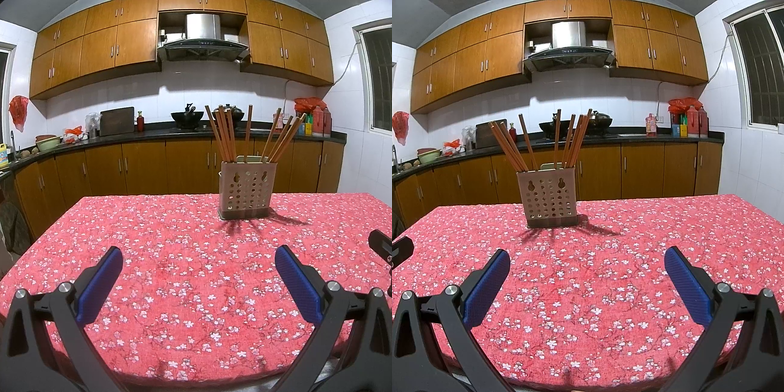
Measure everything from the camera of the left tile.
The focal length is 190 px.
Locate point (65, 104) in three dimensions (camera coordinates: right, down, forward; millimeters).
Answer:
(-1651, -1154, 1688)

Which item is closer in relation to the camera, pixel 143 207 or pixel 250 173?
pixel 250 173

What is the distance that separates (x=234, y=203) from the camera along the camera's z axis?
43.1cm

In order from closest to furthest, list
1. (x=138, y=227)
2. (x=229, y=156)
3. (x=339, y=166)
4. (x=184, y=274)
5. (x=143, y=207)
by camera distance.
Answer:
1. (x=184, y=274)
2. (x=229, y=156)
3. (x=138, y=227)
4. (x=143, y=207)
5. (x=339, y=166)

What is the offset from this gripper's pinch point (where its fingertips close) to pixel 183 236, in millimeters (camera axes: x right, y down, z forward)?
(-28, 50, 255)

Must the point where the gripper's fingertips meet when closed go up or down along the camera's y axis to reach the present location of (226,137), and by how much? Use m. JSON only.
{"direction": "up", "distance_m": 0.148}

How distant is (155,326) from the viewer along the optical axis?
7.51 inches

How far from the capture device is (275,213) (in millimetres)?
464

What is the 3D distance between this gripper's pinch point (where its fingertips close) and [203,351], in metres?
0.148

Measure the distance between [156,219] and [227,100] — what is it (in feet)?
6.047

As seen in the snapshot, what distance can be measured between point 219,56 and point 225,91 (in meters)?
0.423

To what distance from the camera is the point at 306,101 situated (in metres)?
1.730

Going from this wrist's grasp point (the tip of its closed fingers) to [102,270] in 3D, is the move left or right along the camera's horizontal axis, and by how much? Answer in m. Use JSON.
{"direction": "left", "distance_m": 0.049}

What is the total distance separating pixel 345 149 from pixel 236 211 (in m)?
1.986

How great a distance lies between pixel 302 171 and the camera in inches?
63.85

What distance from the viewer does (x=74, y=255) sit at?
0.306 metres

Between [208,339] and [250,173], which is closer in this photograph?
[208,339]

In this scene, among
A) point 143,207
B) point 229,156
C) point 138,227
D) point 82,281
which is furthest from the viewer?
point 143,207

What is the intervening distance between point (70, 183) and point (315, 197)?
190.6 cm

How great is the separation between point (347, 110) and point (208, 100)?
1.607 metres

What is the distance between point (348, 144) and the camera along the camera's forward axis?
57.62 inches

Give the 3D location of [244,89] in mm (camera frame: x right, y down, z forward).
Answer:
(547, -1216, 1806)

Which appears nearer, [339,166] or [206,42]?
[206,42]

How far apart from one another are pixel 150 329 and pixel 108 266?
0.547 feet

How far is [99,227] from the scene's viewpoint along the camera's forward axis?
0.407 meters

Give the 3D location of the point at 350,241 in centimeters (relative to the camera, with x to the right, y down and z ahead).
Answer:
(36.2, 10.7, 31.4)

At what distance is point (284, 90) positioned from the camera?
1.810 meters
